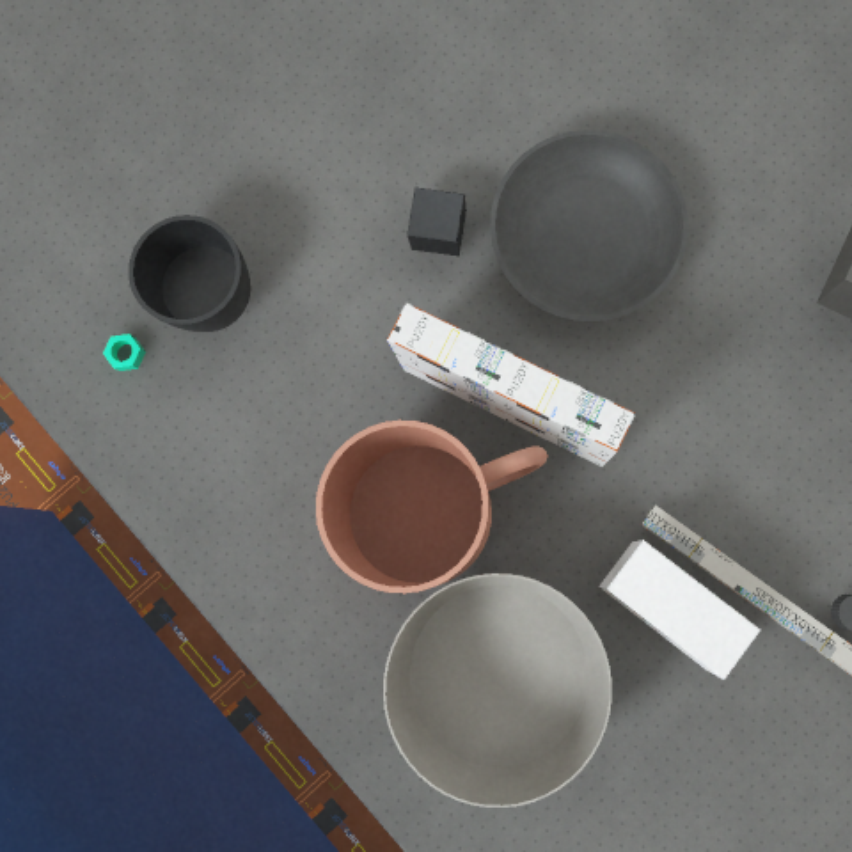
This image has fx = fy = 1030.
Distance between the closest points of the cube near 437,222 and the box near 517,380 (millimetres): 53
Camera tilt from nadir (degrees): 9
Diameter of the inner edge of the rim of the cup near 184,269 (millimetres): 58
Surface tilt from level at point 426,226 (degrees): 1
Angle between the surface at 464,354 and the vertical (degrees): 90
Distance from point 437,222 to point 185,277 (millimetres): 156
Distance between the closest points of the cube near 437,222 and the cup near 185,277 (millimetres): 95
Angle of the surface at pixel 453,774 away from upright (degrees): 6
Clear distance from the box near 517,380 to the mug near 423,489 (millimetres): 11
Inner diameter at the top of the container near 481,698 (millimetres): 115
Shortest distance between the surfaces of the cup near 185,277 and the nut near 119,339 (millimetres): 23
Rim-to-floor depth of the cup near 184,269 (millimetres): 37
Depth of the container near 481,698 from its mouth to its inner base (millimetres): 64
